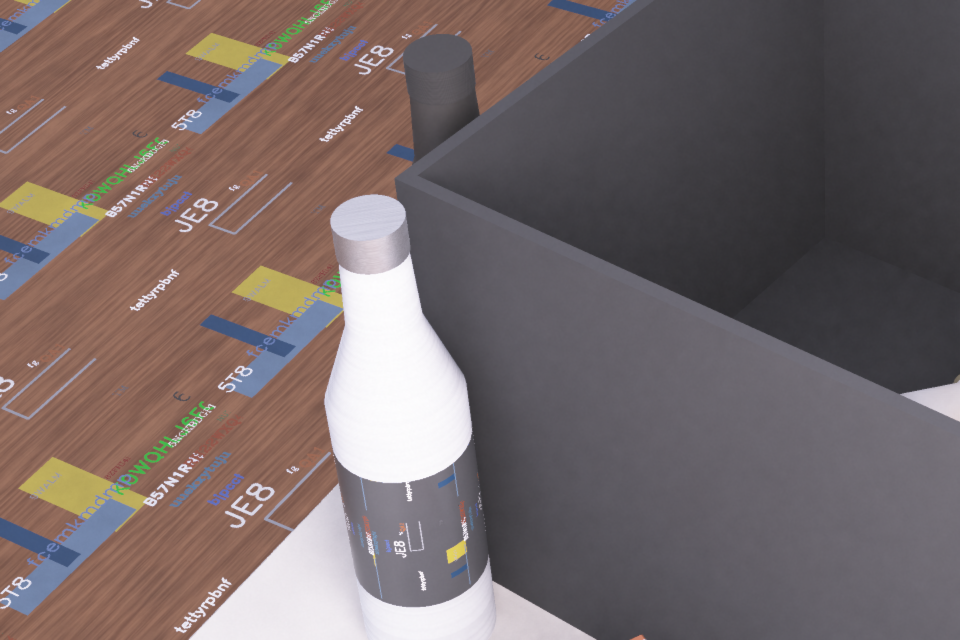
**how much deeper in the frame is the spot at pixel (697, 119) than the spot at pixel (801, 521)
[inches]**
around 8.3 inches

**Which of the spot at pixel (461, 17) and the spot at pixel (610, 116) is at the front, depth-wise?**
the spot at pixel (610, 116)

**How far is it from the spot at pixel (829, 296) over to the bottle near (403, 444), in inches?**
around 13.2 inches

**what is distance of the spot at pixel (331, 289) to the camera
[inches]**
around 99.1 inches

**Is the bottle near (403, 444) in excess of 80 inches from the lens?**
nope

**Please report the distance between the lens and the spot at pixel (806, 278). [inches]**
around 49.8 inches

**Compute the norm of the vector from the spot at pixel (697, 119) to the spot at pixel (461, 17). [inches]**
around 69.7 inches

